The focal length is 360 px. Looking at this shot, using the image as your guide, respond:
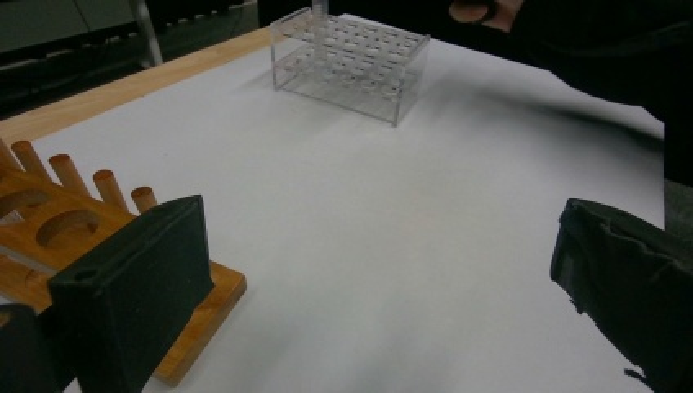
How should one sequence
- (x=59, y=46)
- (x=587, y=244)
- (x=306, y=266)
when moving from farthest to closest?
(x=59, y=46) → (x=306, y=266) → (x=587, y=244)

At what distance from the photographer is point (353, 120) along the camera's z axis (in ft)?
1.262

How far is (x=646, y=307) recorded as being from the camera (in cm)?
6.3

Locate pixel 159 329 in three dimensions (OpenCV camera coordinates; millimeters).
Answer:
(-37, 26, 70)

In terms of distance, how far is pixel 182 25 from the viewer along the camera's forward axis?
7.189 feet

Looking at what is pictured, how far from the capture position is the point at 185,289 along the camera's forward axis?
7.8cm

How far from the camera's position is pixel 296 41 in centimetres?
39.0

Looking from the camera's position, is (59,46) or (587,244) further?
(59,46)

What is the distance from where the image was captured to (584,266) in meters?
0.076

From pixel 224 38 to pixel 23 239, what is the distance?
2242 mm

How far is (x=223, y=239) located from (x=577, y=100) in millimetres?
456

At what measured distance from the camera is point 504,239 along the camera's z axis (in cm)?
27.2

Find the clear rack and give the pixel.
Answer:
(352, 61)

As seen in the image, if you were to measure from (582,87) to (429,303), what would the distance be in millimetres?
303

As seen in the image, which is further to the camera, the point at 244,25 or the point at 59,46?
the point at 244,25

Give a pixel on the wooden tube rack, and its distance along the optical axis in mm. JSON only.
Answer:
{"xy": [72, 244], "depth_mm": 145}

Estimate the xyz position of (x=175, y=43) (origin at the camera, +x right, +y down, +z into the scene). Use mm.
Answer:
(-964, -867, 1990)

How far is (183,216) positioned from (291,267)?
0.172 meters

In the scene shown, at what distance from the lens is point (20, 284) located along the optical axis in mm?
204
